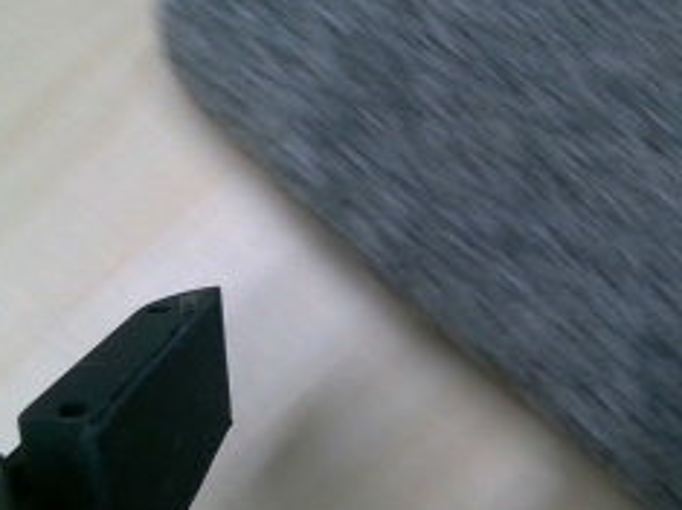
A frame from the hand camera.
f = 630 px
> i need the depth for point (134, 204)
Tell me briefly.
5.6 inches, roughly.
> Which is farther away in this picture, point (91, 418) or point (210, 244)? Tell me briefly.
That would be point (210, 244).
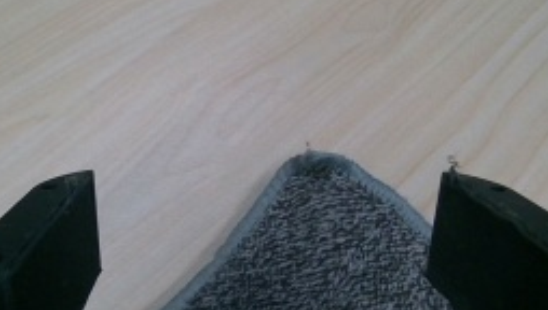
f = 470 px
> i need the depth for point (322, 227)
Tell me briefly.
6.7 inches, roughly.
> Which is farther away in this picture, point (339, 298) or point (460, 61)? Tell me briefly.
That would be point (460, 61).
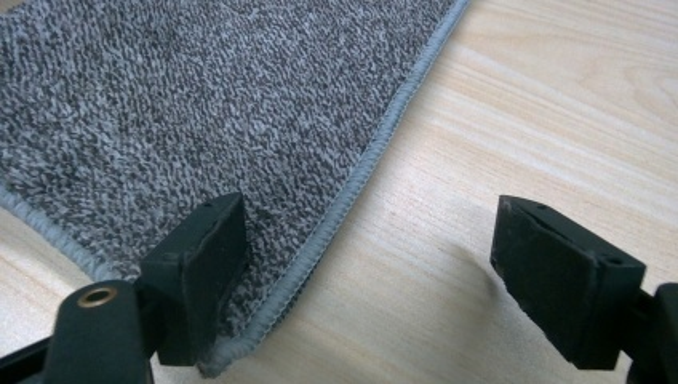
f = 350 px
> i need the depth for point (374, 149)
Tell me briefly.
4.2 inches, roughly.
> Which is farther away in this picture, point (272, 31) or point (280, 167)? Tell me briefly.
That would be point (272, 31).
